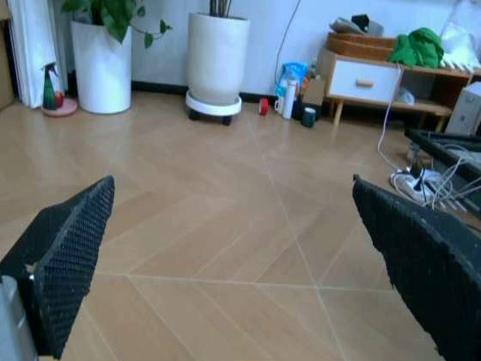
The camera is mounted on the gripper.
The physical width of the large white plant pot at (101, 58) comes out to 0.34m.
